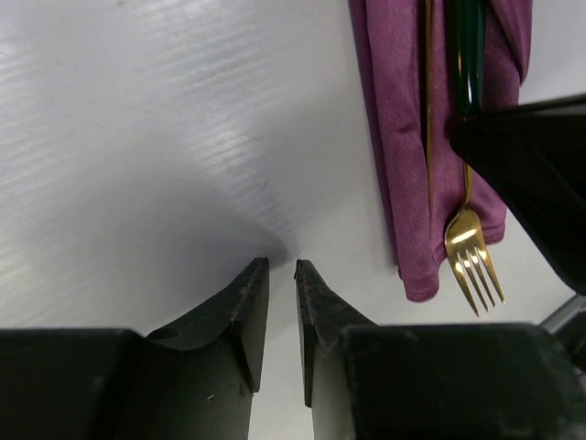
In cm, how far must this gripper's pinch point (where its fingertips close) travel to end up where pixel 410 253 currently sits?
6.4

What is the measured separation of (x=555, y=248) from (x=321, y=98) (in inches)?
3.97

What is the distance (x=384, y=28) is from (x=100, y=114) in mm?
96

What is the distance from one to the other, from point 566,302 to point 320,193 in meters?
0.350

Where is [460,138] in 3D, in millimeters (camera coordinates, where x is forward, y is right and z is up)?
(155, 72, 37)

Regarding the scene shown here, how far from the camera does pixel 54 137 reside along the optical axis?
97mm

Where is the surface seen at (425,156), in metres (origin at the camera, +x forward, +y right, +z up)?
(0.159, 0.058, 0.031)

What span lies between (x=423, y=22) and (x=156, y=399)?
149mm

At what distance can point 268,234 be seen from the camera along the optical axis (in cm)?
14.6

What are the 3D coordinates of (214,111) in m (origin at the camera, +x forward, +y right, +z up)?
(0.115, -0.026, 0.037)

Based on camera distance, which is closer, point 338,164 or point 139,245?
point 139,245

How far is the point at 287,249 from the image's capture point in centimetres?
15.4

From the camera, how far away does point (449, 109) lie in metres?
0.154

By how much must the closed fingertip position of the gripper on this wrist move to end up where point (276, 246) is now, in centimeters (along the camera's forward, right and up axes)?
(0.0, -0.2, 0.7)

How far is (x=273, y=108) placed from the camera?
0.124 m

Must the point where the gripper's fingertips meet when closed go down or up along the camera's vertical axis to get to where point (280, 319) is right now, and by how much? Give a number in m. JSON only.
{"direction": "down", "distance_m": 0.028}

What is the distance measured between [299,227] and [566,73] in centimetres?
17.7

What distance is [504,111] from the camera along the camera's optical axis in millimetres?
139

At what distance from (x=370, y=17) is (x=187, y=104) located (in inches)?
2.73

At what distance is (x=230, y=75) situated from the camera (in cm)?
11.2

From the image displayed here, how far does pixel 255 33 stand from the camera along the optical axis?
0.111 metres

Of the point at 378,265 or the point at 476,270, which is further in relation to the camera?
the point at 476,270

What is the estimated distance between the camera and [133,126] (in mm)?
105

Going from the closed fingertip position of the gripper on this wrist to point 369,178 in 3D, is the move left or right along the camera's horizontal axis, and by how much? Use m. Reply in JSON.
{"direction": "right", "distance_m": 0.039}

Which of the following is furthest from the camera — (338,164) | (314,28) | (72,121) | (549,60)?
(549,60)

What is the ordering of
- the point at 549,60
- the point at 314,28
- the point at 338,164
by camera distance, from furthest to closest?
the point at 549,60
the point at 338,164
the point at 314,28
